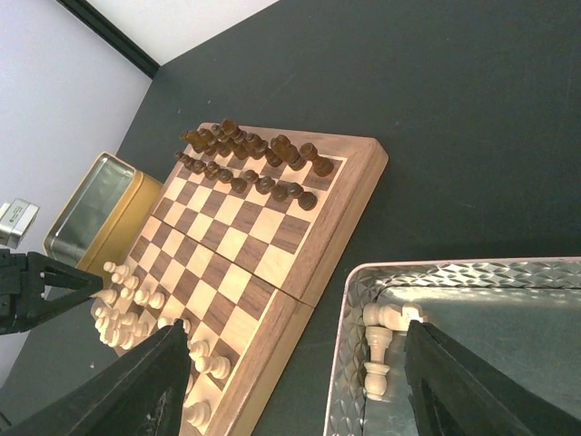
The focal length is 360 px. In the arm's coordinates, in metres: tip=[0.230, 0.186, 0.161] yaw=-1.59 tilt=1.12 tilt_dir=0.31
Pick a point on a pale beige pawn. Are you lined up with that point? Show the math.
Pale beige pawn: at (378, 336)
Where the gripper would land, going straight down: (447, 396)
Offset right in the picture ≈ -0.030 m
Offset up in the picture ≈ 0.034 m
Picture right, in the arm's axes = (cos(yaw), sin(yaw)) = (cos(-1.59), sin(-1.59)) = (-0.019, -1.000)
Picture up, in the arm's axes = (-sin(yaw), cos(yaw)) = (1.000, -0.019)
Move = offset right * picture right + offset up * picture up = -0.030 * (-0.019, -1.000) + 0.034 * (1.000, -0.019) = (0.035, 0.029) m
New position = tip + move = (0.230, 0.186) + (0.035, 0.029) = (0.265, 0.215) m
Length of the move = sqrt(0.035^2 + 0.029^2) = 0.045 m
Lined up (within 0.02 m)? 0.045 >= 0.02, so no
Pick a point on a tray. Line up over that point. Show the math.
Tray: at (511, 309)
Where the gripper would land, going straight down: (447, 396)
Offset right in the picture ≈ 0.045 m
Offset up in the picture ≈ 0.042 m
Picture right, in the arm's axes = (cos(yaw), sin(yaw)) = (cos(-1.59), sin(-1.59)) = (-0.019, -1.000)
Picture up, in the arm's axes = (-sin(yaw), cos(yaw)) = (1.000, -0.019)
Move = offset right * picture right + offset up * picture up = 0.045 * (-0.019, -1.000) + 0.042 * (1.000, -0.019) = (0.041, -0.046) m
New position = tip + move = (0.230, 0.186) + (0.041, -0.046) = (0.271, 0.140) m
Length of the move = sqrt(0.041^2 + (-0.046)^2) = 0.062 m
Already lined up (within 0.02 m)? 0.062 >= 0.02, so no
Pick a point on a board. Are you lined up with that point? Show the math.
Board: at (289, 245)
Where the gripper would land, going straight down: (447, 396)
Offset right in the picture ≈ -0.093 m
Offset up in the picture ≈ 0.114 m
Picture right, in the arm's axes = (cos(yaw), sin(yaw)) = (cos(-1.59), sin(-1.59)) = (-0.019, -1.000)
Picture up, in the arm's axes = (-sin(yaw), cos(yaw)) = (1.000, -0.019)
Move = offset right * picture right + offset up * picture up = -0.093 * (-0.019, -1.000) + 0.114 * (1.000, -0.019) = (0.116, 0.091) m
New position = tip + move = (0.230, 0.186) + (0.116, 0.091) = (0.346, 0.277) m
Length of the move = sqrt(0.116^2 + 0.091^2) = 0.147 m
Lined up (within 0.02 m)? 0.147 >= 0.02, so no
